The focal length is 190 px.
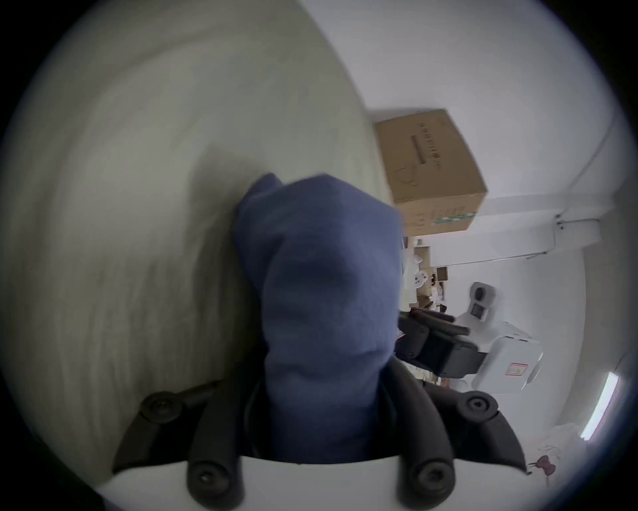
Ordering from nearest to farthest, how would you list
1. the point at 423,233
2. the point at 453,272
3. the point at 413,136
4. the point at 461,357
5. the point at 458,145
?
the point at 461,357 < the point at 458,145 < the point at 413,136 < the point at 423,233 < the point at 453,272

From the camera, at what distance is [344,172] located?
23.0 cm

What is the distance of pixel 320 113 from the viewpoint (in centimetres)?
18.9

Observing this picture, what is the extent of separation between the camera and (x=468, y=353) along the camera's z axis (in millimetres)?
112

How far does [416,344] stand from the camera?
13.8 cm

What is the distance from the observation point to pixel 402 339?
5.66 inches

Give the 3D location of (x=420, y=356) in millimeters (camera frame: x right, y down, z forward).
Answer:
(91, 89, 138)

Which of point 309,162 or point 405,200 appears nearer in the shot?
point 309,162

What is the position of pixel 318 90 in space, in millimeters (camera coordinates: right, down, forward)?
(-1, -233, 199)

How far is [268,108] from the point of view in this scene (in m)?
0.105

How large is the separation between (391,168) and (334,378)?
1003 millimetres

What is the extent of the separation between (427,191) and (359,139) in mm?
547

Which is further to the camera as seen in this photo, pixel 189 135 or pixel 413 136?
pixel 413 136

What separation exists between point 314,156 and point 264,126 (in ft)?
0.221

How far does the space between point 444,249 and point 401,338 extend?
317.2 cm

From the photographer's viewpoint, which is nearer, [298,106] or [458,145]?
[298,106]

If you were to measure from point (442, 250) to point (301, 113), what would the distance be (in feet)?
10.542

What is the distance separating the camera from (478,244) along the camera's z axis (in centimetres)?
236.6

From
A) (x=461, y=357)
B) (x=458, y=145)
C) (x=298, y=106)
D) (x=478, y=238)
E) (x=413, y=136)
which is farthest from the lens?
(x=478, y=238)

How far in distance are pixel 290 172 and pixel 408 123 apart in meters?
1.150

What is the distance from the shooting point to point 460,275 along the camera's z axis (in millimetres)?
2634

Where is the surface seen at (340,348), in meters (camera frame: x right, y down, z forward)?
(0.007, 0.030, 0.058)

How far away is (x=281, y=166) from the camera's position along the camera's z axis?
0.382 feet
